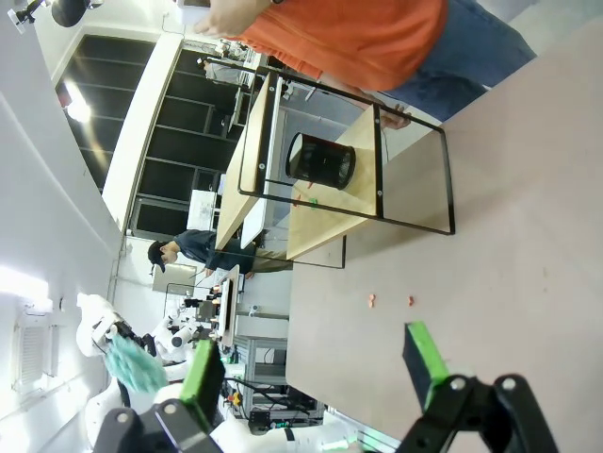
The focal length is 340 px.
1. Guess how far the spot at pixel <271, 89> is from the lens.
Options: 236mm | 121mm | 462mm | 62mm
462mm
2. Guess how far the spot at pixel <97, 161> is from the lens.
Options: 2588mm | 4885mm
4885mm
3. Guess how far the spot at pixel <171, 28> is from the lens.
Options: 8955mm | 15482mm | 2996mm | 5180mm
5180mm
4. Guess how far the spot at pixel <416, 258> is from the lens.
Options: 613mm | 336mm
613mm
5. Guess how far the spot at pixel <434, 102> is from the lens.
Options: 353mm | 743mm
743mm
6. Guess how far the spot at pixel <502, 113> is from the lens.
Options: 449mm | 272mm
449mm
